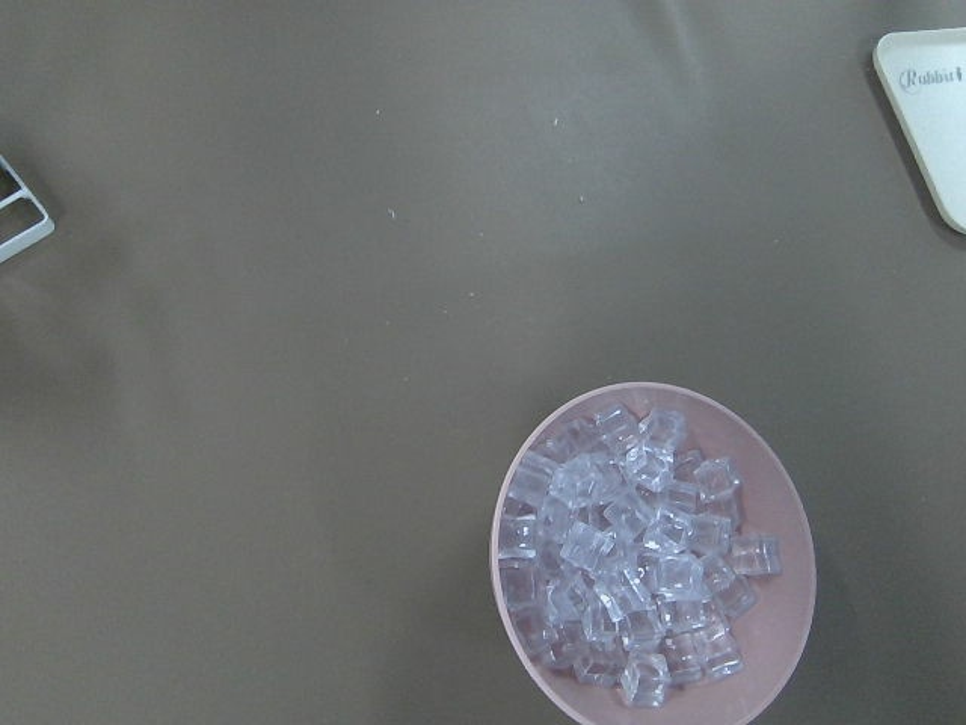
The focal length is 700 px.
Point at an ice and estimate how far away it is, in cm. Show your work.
Location: (752, 558)
Opposite edges: (729, 555), (778, 555)
Size in pixels = 778 - 729 = 49 px
Real size ≈ 3.2 cm
Distance = focal length · real size / size in pixels = 700 · 3.2 / 49 = 45.7 cm
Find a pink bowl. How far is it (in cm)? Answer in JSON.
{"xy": [773, 630], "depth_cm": 43.2}
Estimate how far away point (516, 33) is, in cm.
61.3
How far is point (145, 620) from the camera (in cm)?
41.9
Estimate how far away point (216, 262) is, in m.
0.493
